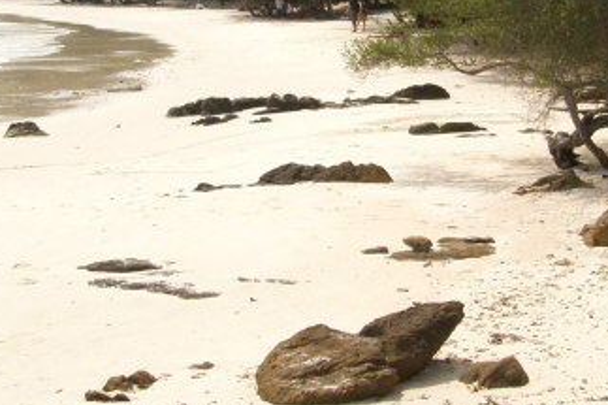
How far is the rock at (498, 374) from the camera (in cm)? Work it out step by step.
Endpoints: (460, 377), (527, 373)
True span ≈ 34.4 cm
Span in the image = √((527 − 460)² + (377 − 373)²) = 67 px
Focal length ≈ 1140 px
Distance = focal length × true span ÷ span in the image = 1140 × 34.4 ÷ 67 = 585.3 cm
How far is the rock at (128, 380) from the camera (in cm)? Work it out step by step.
Endpoints: (101, 387), (157, 378)
True span ≈ 30.6 cm
Span in the image = √((157 − 101)² + (387 − 378)²) = 57 px
Distance = focal length × true span ÷ span in the image = 1140 × 30.6 ÷ 57 = 612.0 cm
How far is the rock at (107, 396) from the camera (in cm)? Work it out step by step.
Endpoints: (83, 395), (130, 398)
True span ≈ 24.5 cm
Span in the image = √((130 − 83)² + (398 − 395)²) = 47 px
Distance = focal length × true span ÷ span in the image = 1140 × 24.5 ÷ 47 = 594.3 cm
